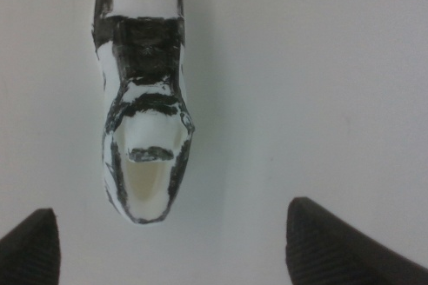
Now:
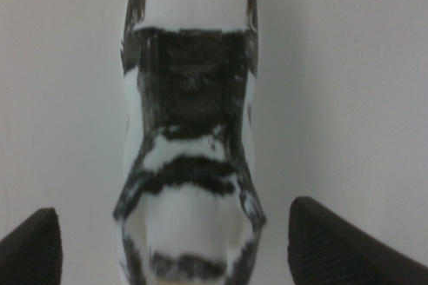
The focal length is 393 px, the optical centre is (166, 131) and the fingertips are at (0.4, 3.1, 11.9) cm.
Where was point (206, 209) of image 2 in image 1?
[162, 123]
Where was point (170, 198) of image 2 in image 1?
[140, 117]
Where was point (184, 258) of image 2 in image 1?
[151, 148]
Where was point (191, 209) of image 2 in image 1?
[153, 123]
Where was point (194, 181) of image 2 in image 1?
[154, 108]
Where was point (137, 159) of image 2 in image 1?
[117, 97]
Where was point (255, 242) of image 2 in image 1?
[189, 140]
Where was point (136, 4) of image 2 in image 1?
[106, 0]
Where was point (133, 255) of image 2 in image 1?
[116, 155]
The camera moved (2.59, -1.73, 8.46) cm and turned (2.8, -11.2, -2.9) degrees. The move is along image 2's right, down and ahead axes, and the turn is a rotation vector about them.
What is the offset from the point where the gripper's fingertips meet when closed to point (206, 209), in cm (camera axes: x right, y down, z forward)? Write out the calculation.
Match in image 1: (162, 123)
Lens distortion: small
With the camera's turn undone = (162, 123) rotated by (-2.8, 11.2, 2.9) degrees = (240, 144)
Parallax in y = 144 − 209 = -65 px
Pixels from centre = 144 − 131 = 13 px
Depth = (focal length × move down − pixels from centre × move ahead) ÷ parallax = (393 × (-1.73) − 13 × 8.46) ÷ (-65) = (-679.89 − 109.98) ÷ (-65) = -789.87 ÷ (-65) = 12.2 cm
Right of the camera = (x − centre x) × depth ÷ focal length = (206 − 166) × 12.2 ÷ 393 = 1.2 cm
Down from the camera = (y − centre y) × depth ÷ focal length = (209 − 131) × 12.2 ÷ 393 = 2.4 cm
From the fingertips = (right, down, depth) − fingertips = (1.2, 2.4, 12.2) − (0.4, 3.1, 11.9) = (0.8, -0.7, 0.3) cm
Would the fingertips close on that exact spot? yes
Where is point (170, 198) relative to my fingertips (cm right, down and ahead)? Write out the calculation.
Match in image 1: (140, 117)
Lens distortion: small
With the camera's turn undone = (140, 117) rotated by (-2.8, 11.2, 2.9) degrees = (217, 137)
Parallax in y = 137 − 198 = -61 px
Pixels from centre = 137 − 131 = 6 px
Depth = (focal length × move down − pixels from centre × move ahead) ÷ parallax = (393 × (-1.73) − 6 × 8.46) ÷ (-61) = (-679.89 − 50.76) ÷ (-61) = -730.65 ÷ (-61) = 12.0 cm
Right of the camera = (x − centre x) × depth ÷ focal length = (170 − 166) × 12.0 ÷ 393 = 0.1 cm
Down from the camera = (y − centre y) × depth ÷ focal length = (198 − 131) × 12.0 ÷ 393 = 2.0 cm
From the fingertips = (right, down, depth) − fingertips = (0.1, 2.0, 12.0) − (0.4, 3.1, 11.9) = (-0.3, -1.1, 0.1) cm
Would the fingertips close on that exact spot? yes
